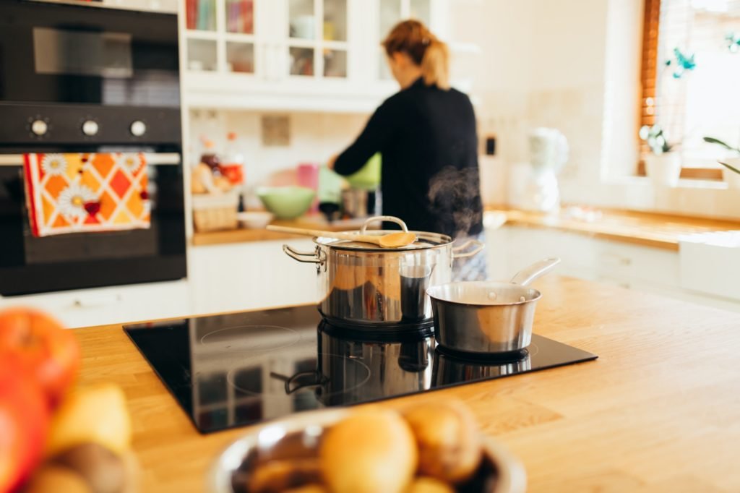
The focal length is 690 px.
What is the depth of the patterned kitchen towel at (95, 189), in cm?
220.1
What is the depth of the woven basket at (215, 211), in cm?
258.8
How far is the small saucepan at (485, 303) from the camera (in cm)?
95.9
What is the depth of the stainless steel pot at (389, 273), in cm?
107.7
